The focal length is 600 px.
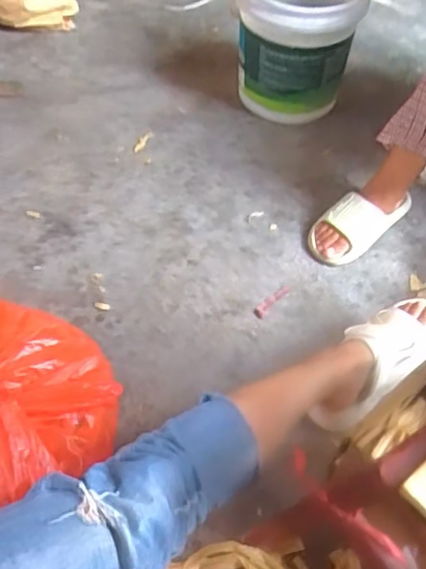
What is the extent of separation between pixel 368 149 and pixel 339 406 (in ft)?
2.365

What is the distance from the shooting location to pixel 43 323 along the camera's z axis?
893mm

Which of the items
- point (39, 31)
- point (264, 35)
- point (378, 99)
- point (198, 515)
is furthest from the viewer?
point (39, 31)

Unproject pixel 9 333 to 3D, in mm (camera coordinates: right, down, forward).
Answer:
(-288, 71, 858)

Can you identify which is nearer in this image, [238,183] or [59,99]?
[238,183]

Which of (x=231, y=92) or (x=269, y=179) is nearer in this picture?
(x=269, y=179)

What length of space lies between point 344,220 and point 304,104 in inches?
14.96

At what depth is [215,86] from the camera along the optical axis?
4.904 ft

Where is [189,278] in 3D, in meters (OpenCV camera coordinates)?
(-0.042, -0.009, 1.106)

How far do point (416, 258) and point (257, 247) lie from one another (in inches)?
12.14

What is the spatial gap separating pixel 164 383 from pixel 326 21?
0.793 metres

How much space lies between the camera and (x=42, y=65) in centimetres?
152.0

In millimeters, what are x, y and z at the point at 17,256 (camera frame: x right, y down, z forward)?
(-360, -50, 1125)

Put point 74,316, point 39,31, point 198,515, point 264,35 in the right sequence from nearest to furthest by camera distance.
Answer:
point 198,515 < point 74,316 < point 264,35 < point 39,31

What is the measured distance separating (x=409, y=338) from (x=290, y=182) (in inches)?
19.20

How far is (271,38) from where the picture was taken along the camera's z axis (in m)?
1.254

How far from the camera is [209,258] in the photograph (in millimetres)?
1132

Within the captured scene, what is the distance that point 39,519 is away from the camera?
504 millimetres

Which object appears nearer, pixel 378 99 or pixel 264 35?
pixel 264 35

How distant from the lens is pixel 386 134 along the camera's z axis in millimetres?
1079

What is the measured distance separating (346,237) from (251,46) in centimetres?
48.7

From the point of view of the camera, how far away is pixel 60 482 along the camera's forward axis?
0.556 metres

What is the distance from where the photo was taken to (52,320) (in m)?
0.907
